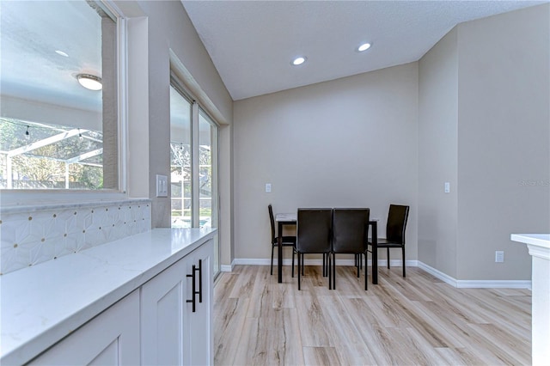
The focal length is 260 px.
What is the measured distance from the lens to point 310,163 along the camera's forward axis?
377 centimetres

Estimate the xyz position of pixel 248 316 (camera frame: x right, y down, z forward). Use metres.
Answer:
(-0.22, 1.12, 2.18)

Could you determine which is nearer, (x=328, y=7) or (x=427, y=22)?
(x=328, y=7)

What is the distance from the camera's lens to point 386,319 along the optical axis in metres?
2.14

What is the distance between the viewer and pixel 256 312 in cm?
227

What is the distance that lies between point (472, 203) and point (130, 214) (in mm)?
3271

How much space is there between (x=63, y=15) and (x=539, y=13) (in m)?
4.26

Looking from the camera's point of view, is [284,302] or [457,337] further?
[284,302]

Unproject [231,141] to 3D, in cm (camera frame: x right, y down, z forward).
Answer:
(-60, -58, 361)

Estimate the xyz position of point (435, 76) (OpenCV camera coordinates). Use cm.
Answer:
(204, -135, 331)

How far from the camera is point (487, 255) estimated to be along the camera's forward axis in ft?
9.36

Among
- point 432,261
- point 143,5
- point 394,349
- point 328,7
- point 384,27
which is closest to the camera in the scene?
point 143,5

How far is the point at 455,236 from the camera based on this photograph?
2.89 m

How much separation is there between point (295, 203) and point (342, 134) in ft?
3.94

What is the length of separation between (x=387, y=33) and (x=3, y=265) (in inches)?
132

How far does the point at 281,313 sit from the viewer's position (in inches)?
88.7

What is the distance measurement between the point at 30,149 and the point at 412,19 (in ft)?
10.6

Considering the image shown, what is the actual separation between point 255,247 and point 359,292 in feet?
5.22

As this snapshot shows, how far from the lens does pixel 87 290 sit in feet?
1.65

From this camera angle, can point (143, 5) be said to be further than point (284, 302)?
No

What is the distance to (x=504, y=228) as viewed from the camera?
284 cm

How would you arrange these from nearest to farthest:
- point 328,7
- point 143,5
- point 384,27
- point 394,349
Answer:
point 143,5 → point 394,349 → point 328,7 → point 384,27

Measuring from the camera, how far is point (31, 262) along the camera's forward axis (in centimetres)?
68
